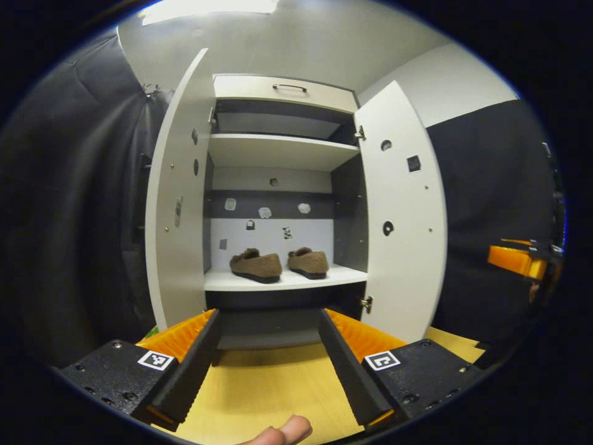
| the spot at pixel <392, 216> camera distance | 0.456 m |
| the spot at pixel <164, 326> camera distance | 0.180 m |
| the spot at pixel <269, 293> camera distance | 0.703 m |
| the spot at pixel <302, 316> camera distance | 0.668 m |
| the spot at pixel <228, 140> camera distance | 0.501 m |
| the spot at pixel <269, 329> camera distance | 0.562 m |
